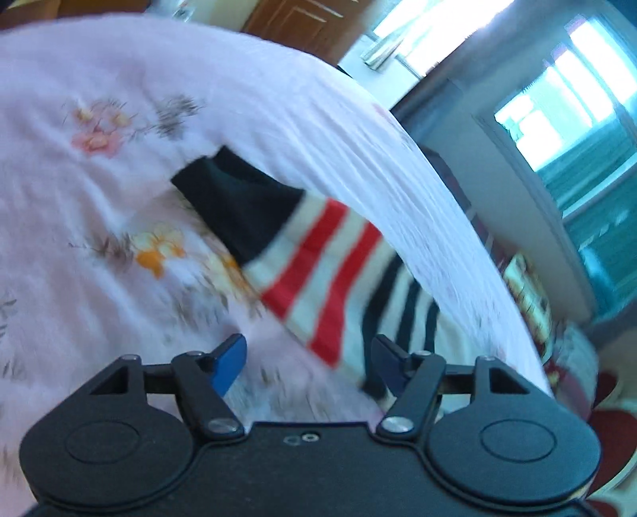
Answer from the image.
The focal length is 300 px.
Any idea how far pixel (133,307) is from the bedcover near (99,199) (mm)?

about 63 mm

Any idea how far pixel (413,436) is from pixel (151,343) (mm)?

about 112 mm

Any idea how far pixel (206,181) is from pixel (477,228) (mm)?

about 1696 mm

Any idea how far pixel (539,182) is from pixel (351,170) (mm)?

about 1843 mm

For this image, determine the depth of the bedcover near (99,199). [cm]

about 12.4 cm

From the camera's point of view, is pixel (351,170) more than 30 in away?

no

